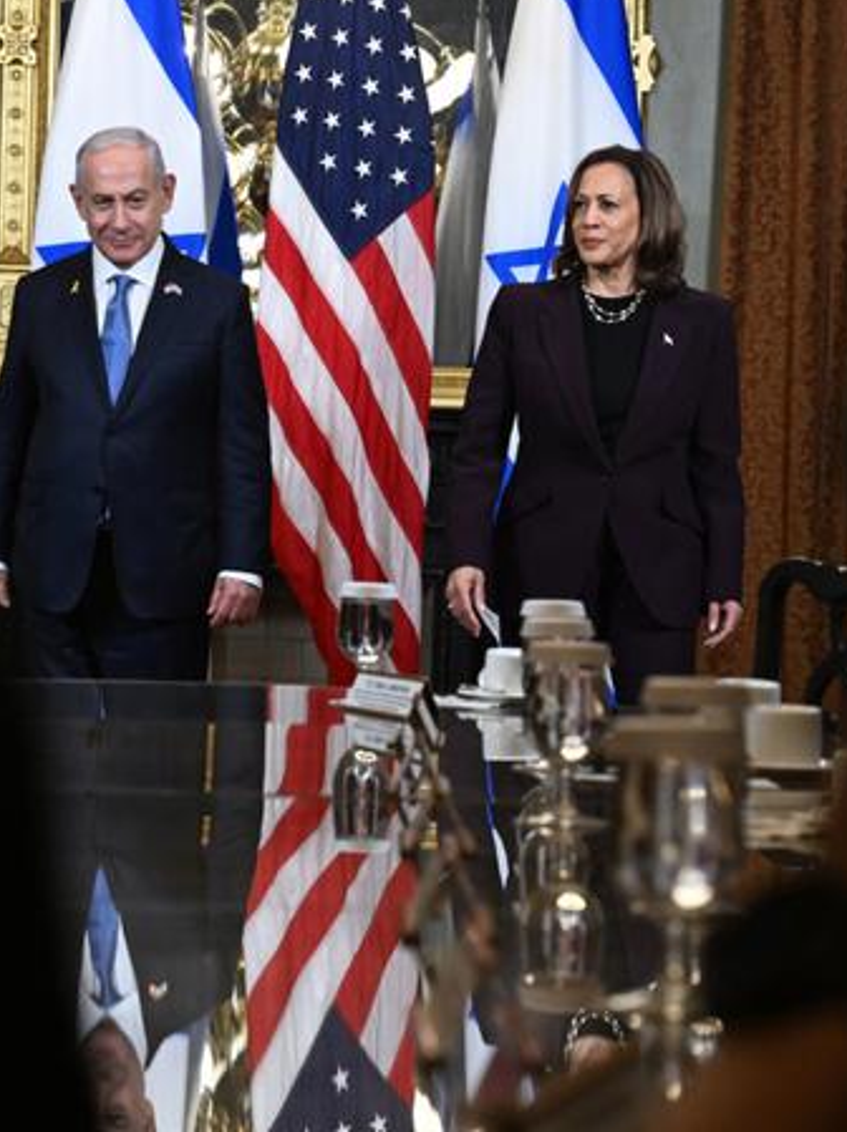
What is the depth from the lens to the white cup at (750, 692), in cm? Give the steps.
Edges: (717, 684), (781, 687)
Real span across the view ≈ 9.2 cm
Apparent span = √((781 − 717)² + (687 − 684)²) = 64 px
Focal length ≈ 2660 px
Distance from the camera = focal length × real span / apparent span = 2660 × 9.2 / 64 = 382.4 cm
